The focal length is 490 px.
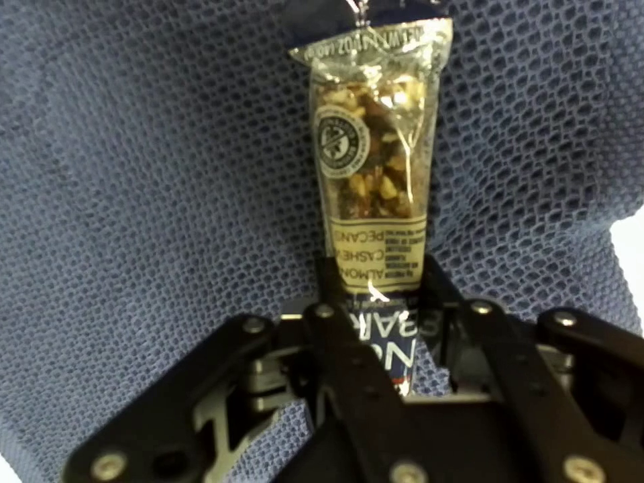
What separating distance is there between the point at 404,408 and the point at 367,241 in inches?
2.81

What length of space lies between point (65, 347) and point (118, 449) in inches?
7.58

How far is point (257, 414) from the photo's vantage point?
11.9 cm

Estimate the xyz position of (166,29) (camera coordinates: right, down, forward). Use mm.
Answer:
(-57, -77, 174)

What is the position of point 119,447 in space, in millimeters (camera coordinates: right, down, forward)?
(-34, 35, 81)

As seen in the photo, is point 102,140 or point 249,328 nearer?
point 249,328

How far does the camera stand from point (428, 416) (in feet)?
0.303

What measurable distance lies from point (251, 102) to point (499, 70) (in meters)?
0.086

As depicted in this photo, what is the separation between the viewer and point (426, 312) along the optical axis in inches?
5.92

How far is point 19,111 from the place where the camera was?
0.193 meters

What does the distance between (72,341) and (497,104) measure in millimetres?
223

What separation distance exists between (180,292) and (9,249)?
3.42 inches

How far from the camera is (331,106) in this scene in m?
0.137

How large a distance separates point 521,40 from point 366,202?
0.249 ft

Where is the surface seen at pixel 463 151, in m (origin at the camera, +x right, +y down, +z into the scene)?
(0.050, -0.032, 0.179)

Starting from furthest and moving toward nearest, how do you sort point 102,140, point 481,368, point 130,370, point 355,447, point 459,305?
point 130,370 → point 102,140 → point 459,305 → point 481,368 → point 355,447

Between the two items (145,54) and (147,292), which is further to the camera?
(147,292)

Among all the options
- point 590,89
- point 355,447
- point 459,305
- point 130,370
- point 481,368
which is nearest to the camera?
point 355,447

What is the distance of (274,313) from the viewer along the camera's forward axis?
8.59 inches

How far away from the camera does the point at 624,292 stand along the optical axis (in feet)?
0.630

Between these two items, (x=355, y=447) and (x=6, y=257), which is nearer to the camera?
(x=355, y=447)

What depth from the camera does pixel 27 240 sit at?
0.221 m

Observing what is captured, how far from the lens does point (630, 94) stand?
0.542 ft
